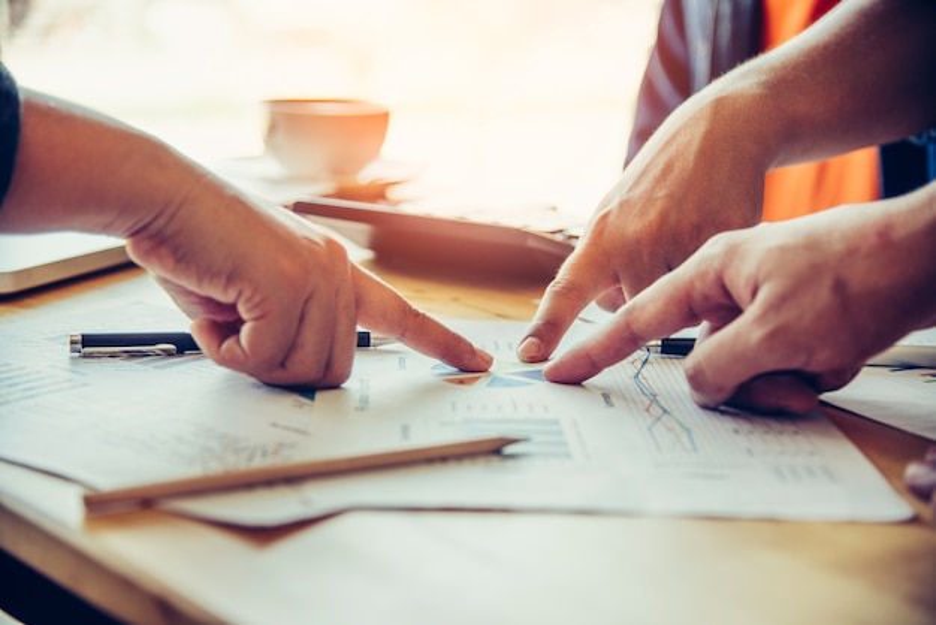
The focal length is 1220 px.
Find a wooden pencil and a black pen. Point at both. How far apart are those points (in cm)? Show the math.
Wooden pencil: pixel (287, 473), depth ≈ 42.7 cm
Black pen: pixel (162, 343), depth ≈ 54.9 cm
Gap in the image plane ≈ 8.6 cm
Depth gap = 54.9 − 42.7 = 12.2 cm
Distance = √(gap in the image plane² + depth gap²) = √(8.6² + 12.2²) = 14.9 cm
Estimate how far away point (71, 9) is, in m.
1.140
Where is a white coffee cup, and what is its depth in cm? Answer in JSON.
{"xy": [325, 135], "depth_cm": 84.4}
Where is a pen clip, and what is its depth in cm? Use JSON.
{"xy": [130, 350], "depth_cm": 54.8}
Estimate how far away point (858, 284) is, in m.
0.468
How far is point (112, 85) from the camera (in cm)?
118.1
